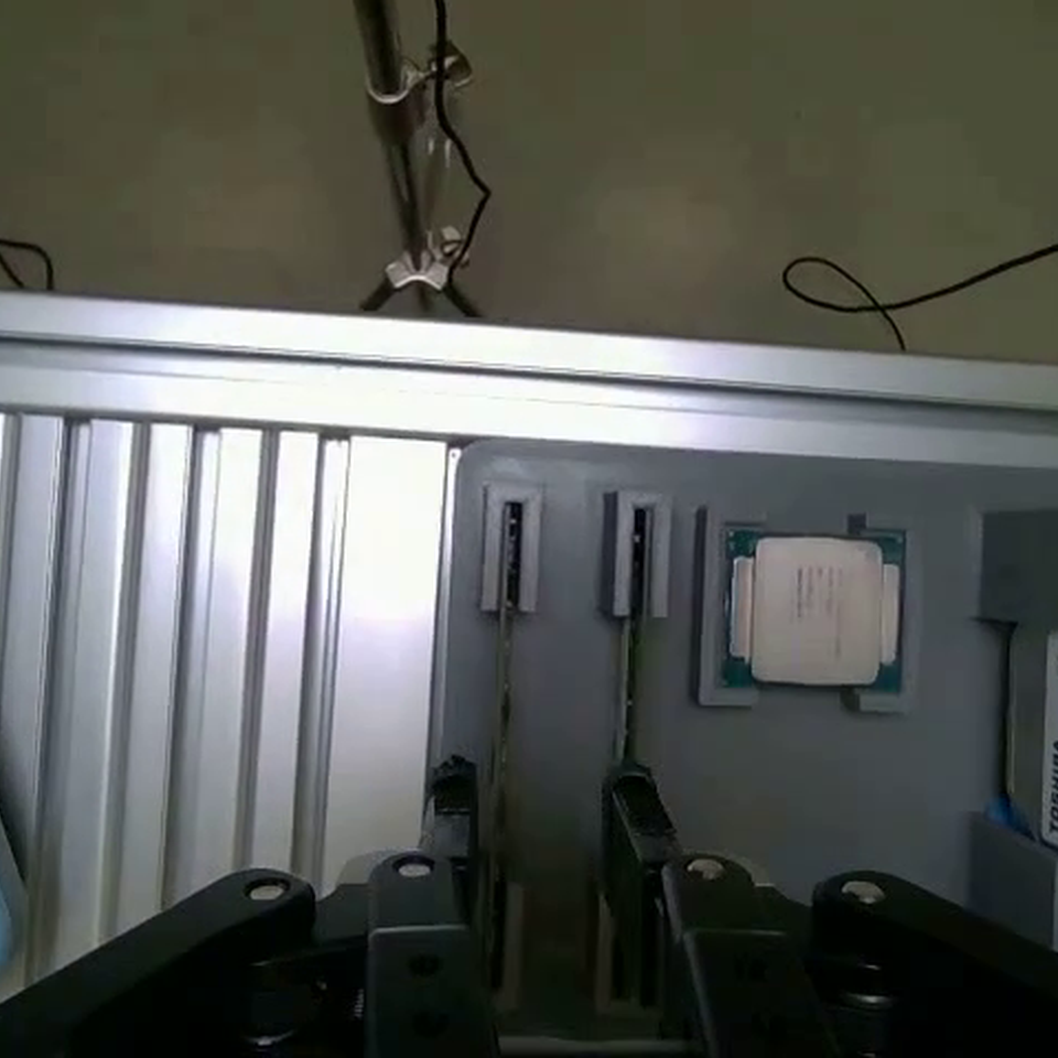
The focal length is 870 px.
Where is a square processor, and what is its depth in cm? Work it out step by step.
Pixel: (810, 600)
Edges: (726, 606), (900, 612)
Size in the image = √((900 − 726)² + (612 − 606)²) = 174 px
True size ≈ 5.1 cm
Distance from the camera = focal length × true size ÷ size in the image = 870 × 5.1 ÷ 174 = 25.5 cm
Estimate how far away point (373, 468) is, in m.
0.268
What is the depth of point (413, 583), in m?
0.267
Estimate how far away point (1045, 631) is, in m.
0.241
